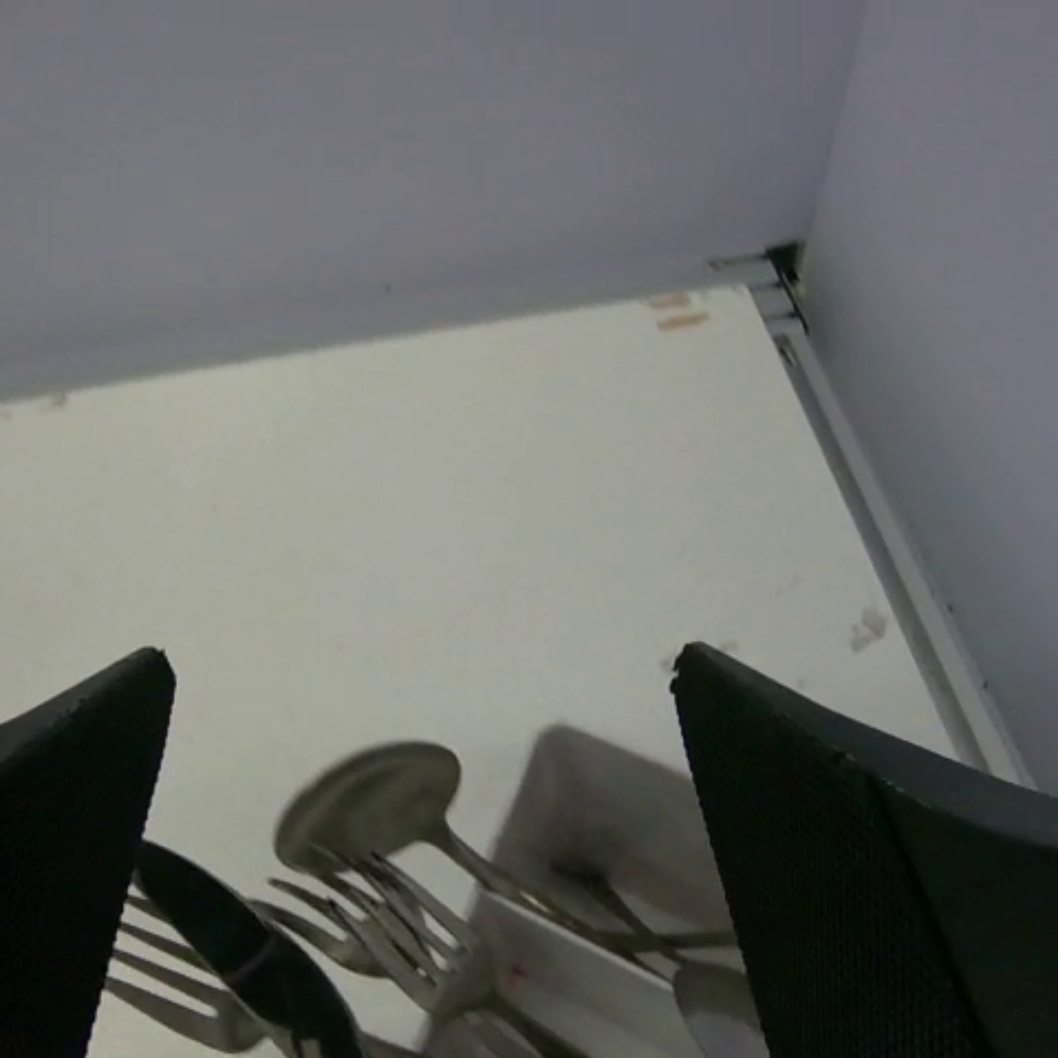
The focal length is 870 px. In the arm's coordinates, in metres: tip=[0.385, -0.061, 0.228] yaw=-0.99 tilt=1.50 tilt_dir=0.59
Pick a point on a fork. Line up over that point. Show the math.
Fork: pixel (450, 979)
Spot straight below the gripper: (494, 841)
Error right in the picture ≈ -0.016 m
Error up in the picture ≈ -0.033 m
Picture right, in the arm's axes = (cos(yaw), sin(yaw)) = (cos(-0.99), sin(-0.99)) = (0.549, -0.836)
Picture up, in the arm's axes = (-sin(yaw), cos(yaw)) = (0.836, 0.549)
Move = error right × picture right + error up × picture up = -0.016 × (0.549, -0.836) + (-0.033) × (0.836, 0.549) = (-0.036, -0.005) m
New position = tip + move = (0.385, -0.061) + (-0.036, -0.005) = (0.349, -0.066) m
Length of the move = √((-0.036)² + (-0.005)²) = 0.036 m
Lined up before moving (within 0.02 m)? 0.036 ≥ 0.02, so no
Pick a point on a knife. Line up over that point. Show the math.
Knife: pixel (274, 979)
Spot straight below the gripper: (494, 841)
Error right in the picture ≈ -0.051 m
Error up in the picture ≈ -0.038 m
Picture right, in the arm's axes = (cos(yaw), sin(yaw)) = (cos(-0.99), sin(-0.99)) = (0.549, -0.836)
Picture up, in the arm's axes = (-sin(yaw), cos(yaw)) = (0.836, 0.549)
Move = error right × picture right + error up × picture up = -0.051 × (0.549, -0.836) + (-0.038) × (0.836, 0.549) = (-0.060, 0.022) m
New position = tip + move = (0.385, -0.061) + (-0.060, 0.022) = (0.325, -0.039) m
Length of the move = √((-0.060)² + 0.022²) = 0.064 m
Lined up before moving (within 0.02 m)? 0.064 ≥ 0.02, so no
